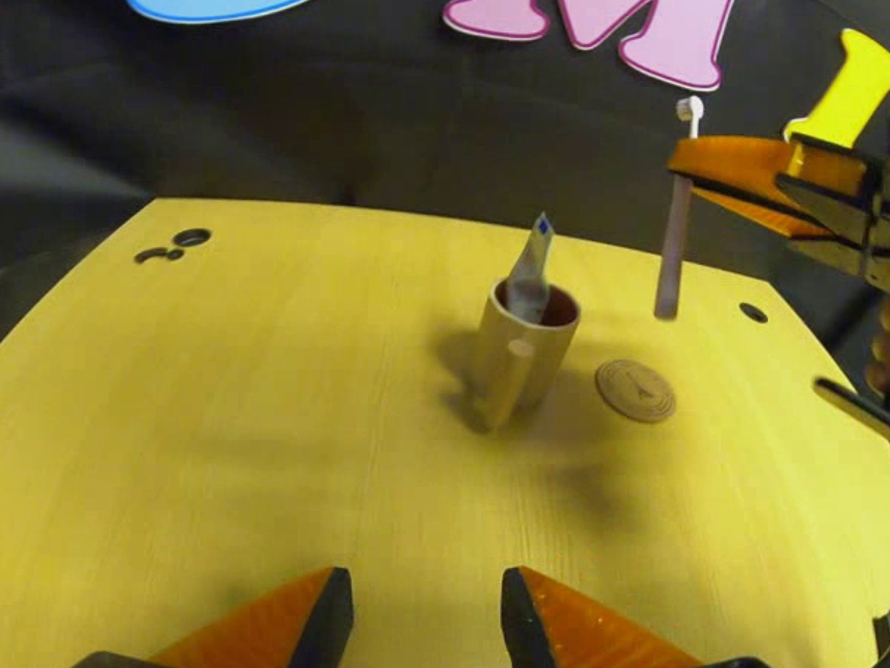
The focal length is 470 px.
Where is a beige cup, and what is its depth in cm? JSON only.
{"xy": [520, 352], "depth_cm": 31.4}
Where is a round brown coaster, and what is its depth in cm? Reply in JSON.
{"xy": [631, 384], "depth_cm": 45.8}
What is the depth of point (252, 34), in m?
0.395
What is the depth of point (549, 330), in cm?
34.1
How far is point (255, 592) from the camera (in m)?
0.249
